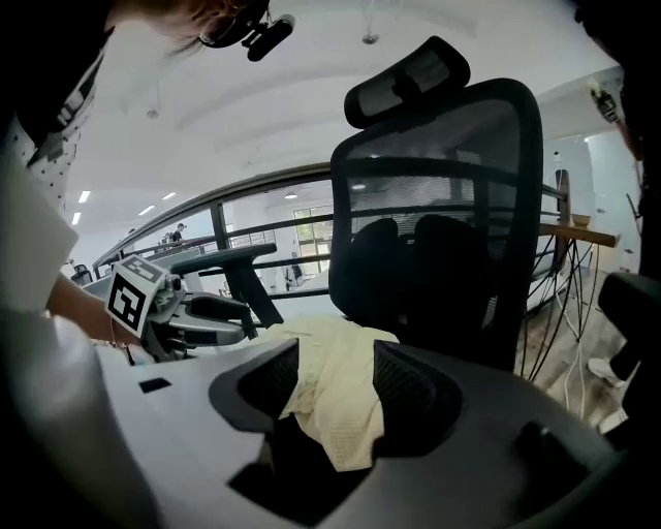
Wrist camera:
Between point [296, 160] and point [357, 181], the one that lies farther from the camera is point [296, 160].
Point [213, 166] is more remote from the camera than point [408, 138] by 3084 mm.
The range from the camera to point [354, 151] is 388 mm.
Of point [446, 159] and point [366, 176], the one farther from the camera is point [366, 176].
